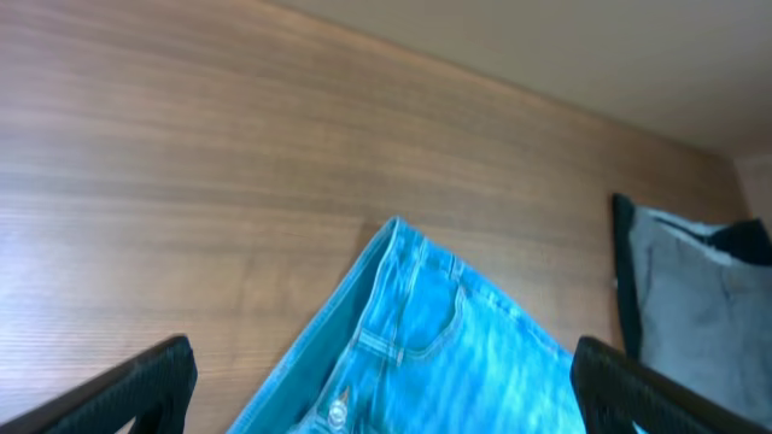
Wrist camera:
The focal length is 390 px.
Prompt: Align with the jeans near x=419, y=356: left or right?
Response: right

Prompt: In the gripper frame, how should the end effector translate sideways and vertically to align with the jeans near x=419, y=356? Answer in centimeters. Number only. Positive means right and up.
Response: (3.0, -20.6)

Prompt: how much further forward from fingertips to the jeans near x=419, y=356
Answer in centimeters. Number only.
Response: 20.1

